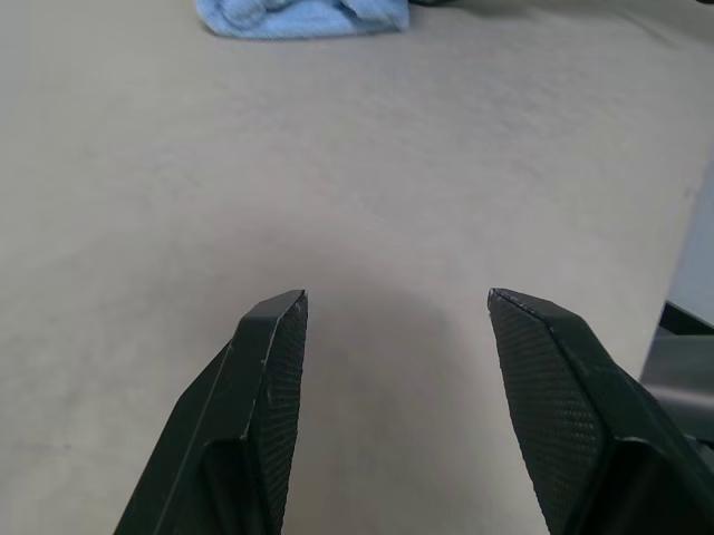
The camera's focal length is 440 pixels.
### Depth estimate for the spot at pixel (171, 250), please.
16.0 centimetres from the camera.

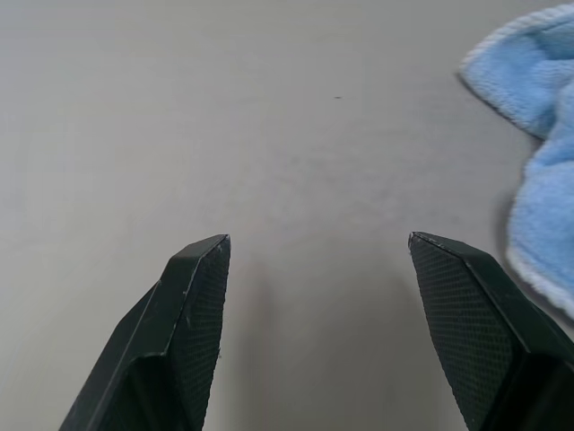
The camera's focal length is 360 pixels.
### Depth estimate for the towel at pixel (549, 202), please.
12.5 centimetres from the camera.

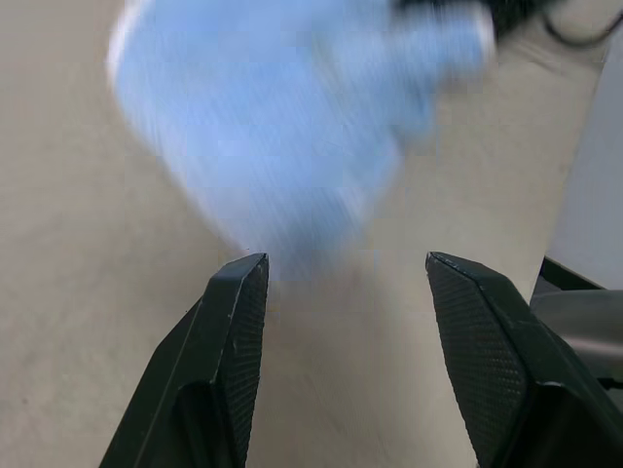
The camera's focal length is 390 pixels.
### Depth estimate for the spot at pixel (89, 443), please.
12.3 centimetres from the camera.

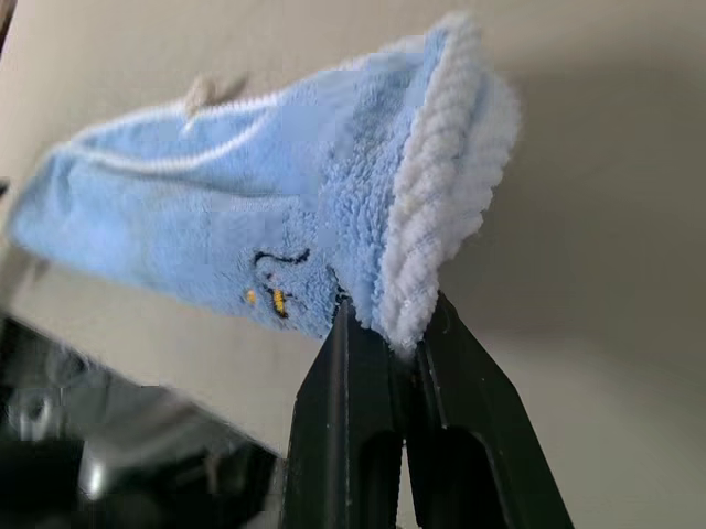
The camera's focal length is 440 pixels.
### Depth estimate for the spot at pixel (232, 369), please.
21.0 centimetres from the camera.

